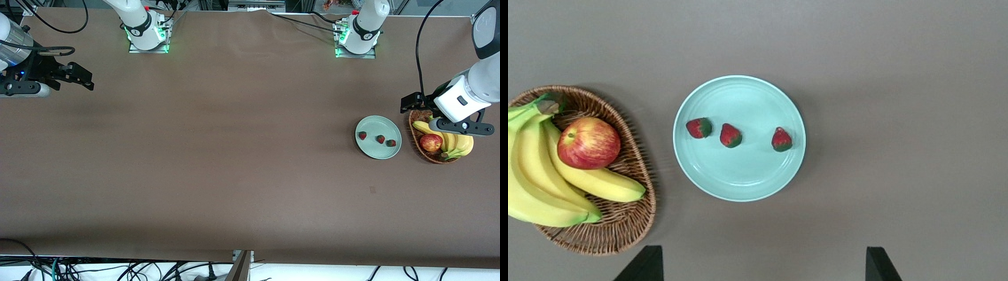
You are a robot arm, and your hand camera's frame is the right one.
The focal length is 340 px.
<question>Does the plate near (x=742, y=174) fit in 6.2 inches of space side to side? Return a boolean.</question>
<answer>false</answer>
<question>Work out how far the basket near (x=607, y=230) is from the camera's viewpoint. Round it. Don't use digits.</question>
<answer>twenty-two inches</answer>
